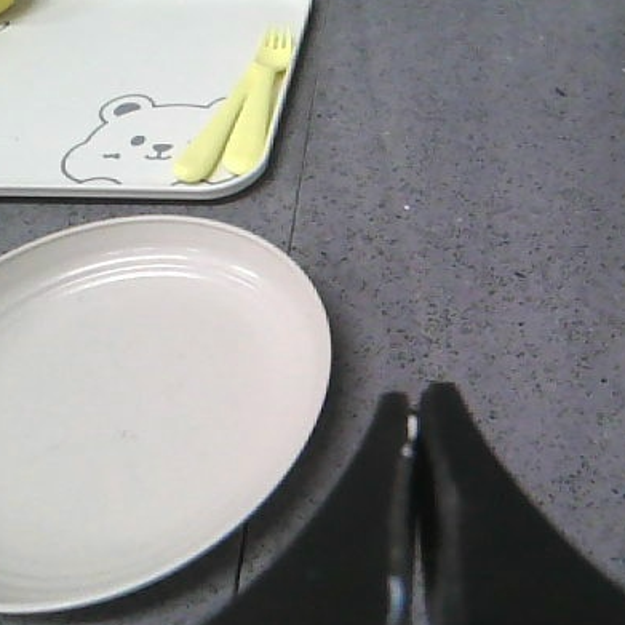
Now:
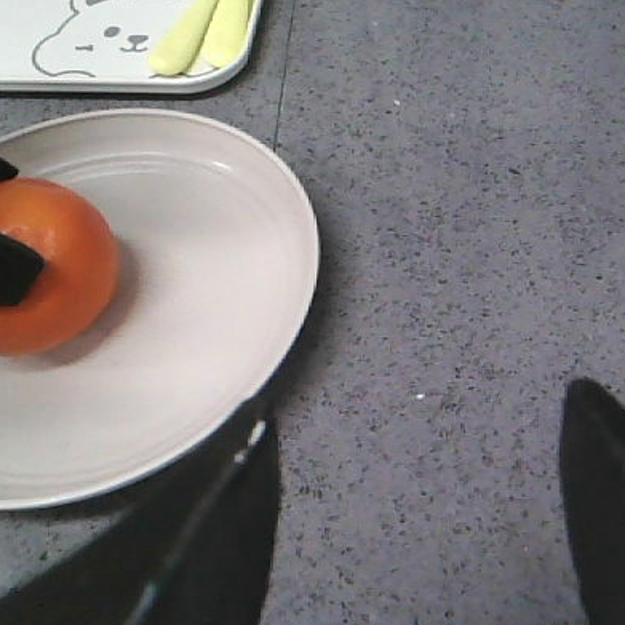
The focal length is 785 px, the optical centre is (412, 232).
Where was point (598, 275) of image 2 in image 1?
[603, 378]
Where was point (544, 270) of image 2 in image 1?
[550, 373]
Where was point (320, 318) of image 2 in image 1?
[331, 420]
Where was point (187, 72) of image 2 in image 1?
[208, 179]
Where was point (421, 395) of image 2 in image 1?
hidden
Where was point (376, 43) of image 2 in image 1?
[387, 152]
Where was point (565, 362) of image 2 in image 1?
[571, 465]
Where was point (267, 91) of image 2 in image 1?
[283, 197]
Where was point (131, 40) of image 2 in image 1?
[156, 149]
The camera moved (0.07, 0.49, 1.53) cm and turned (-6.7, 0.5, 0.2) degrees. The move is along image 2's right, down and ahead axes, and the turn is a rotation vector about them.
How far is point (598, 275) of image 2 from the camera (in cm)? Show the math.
Same point in image 1: (603, 378)
Lens distortion: small
Corrected for the turn = (603, 378) rotated by (6.7, -0.5, -0.2) degrees = (593, 284)
Shift in y = 284 - 275 = 9 px, too small to triangulate
Depth ≈ 35.1 cm
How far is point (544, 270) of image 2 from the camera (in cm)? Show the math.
Same point in image 1: (550, 373)
Lens distortion: small
Corrected for the turn = (550, 373) rotated by (6.7, -0.5, -0.2) degrees = (541, 279)
Shift in y = 279 - 270 = 9 px, too small to triangulate
Depth ≈ 35.3 cm
